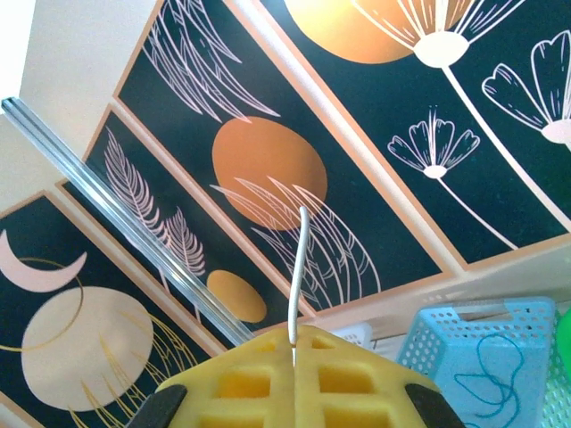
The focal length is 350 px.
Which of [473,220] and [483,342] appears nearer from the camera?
[473,220]

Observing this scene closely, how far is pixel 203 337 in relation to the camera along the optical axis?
911 mm

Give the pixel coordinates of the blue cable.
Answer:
[486,374]

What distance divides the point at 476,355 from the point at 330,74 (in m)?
0.479

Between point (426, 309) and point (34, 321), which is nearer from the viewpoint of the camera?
point (426, 309)

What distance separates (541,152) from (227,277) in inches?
26.54

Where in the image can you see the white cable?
(302, 267)

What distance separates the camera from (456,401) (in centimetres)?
50.9

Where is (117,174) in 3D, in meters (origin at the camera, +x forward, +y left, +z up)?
(0.821, 0.393, 0.102)

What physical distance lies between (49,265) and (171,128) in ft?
1.348

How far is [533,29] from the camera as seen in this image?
365 mm

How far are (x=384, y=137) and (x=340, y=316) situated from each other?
1.374ft

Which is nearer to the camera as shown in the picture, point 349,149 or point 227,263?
point 349,149

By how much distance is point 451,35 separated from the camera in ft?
1.305

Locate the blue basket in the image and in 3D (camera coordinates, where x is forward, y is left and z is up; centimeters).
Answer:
[464,325], at (55.2, -28.3, -17.1)

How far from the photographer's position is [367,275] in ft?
2.170

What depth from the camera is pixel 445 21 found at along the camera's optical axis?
39.3 centimetres

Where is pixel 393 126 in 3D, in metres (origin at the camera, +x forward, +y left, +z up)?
(0.484, -0.150, 0.126)

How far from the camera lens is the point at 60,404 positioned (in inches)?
26.67

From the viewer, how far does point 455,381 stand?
0.536 m
